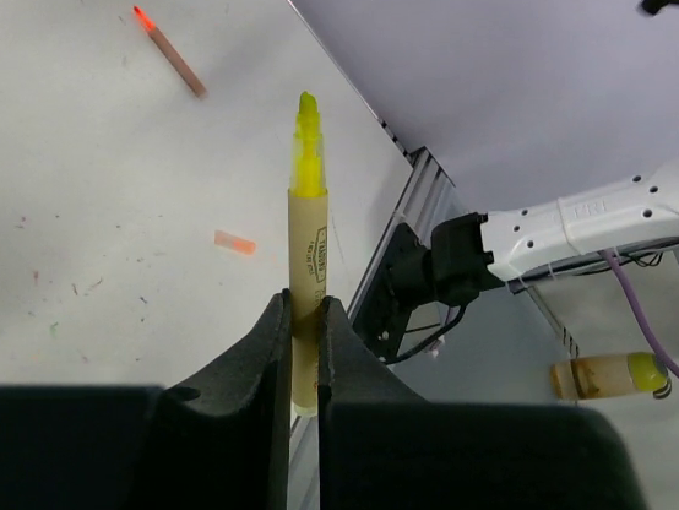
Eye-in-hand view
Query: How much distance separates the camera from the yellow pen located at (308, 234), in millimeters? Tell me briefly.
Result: In this image, the depth of the yellow pen located at (308, 234) is roughly 130 mm.
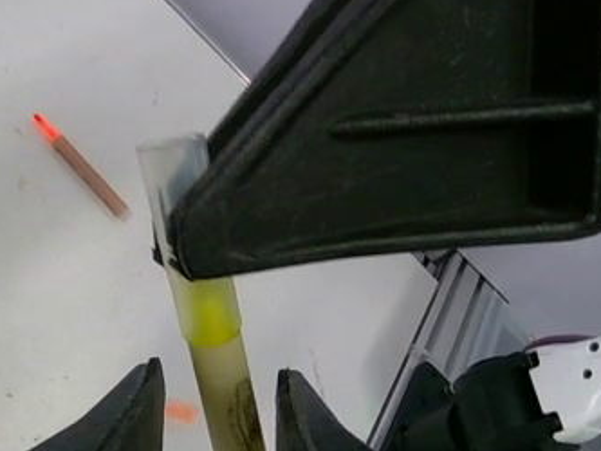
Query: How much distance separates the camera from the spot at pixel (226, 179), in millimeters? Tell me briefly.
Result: In this image, the depth of the spot at pixel (226, 179) is roughly 126 mm.
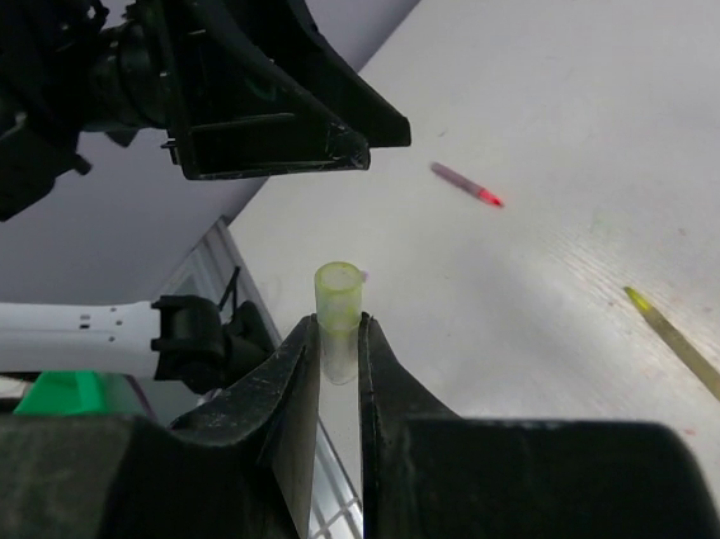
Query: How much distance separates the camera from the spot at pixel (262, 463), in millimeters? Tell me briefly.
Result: In this image, the depth of the spot at pixel (262, 463) is roughly 62 mm.
